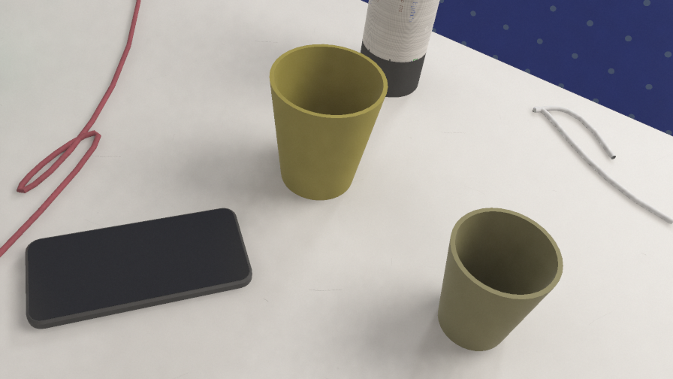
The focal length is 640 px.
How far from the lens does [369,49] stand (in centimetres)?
57.2

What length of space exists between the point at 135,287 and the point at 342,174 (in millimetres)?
167

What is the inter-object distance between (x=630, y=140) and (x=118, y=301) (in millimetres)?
466

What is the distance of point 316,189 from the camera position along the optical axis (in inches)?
19.09

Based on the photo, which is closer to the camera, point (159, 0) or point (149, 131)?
point (149, 131)

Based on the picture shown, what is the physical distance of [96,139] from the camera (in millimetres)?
509

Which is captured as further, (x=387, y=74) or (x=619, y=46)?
(x=619, y=46)

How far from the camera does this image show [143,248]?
438 mm

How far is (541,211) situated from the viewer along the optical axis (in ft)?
1.693

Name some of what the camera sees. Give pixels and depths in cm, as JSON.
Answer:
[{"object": "phone", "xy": [134, 267], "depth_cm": 42.7}, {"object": "cup", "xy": [319, 138], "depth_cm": 43.7}]

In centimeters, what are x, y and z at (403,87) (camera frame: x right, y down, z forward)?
(6.2, -9.4, 58.9)

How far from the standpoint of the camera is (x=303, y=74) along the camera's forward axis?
19.02 inches

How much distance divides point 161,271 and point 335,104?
18.5 cm

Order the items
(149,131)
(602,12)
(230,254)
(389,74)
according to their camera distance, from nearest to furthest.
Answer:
(230,254)
(149,131)
(389,74)
(602,12)

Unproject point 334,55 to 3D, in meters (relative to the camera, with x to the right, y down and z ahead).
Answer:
(-0.001, -0.100, 0.478)

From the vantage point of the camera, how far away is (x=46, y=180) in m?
0.481

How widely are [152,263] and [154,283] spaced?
0.63 inches

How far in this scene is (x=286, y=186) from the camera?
0.503 m
